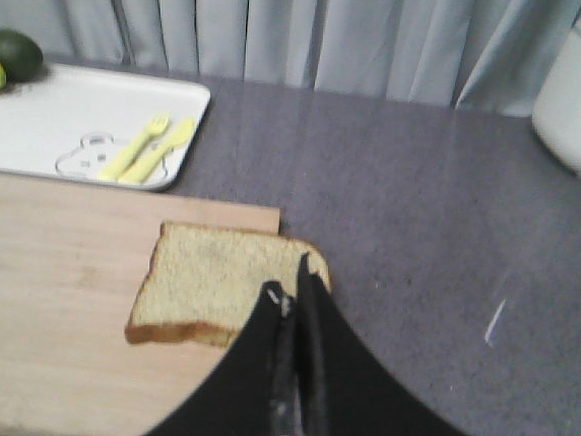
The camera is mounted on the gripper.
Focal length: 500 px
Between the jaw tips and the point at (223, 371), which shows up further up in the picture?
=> In the picture, the jaw tips appear further up.
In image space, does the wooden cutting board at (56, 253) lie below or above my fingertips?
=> The wooden cutting board at (56, 253) appears above the fingertips in the image.
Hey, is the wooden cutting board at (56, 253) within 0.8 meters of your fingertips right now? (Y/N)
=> Y
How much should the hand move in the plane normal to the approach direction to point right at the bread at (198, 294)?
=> It's 6.7 centimeters left and 13.6 centimeters down in the gripper's frame.
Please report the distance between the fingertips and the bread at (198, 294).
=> It measures 26.4 centimeters.
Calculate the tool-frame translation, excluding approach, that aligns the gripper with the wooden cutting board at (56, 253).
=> Move 18.9 centimeters left and 12.7 centimeters down.
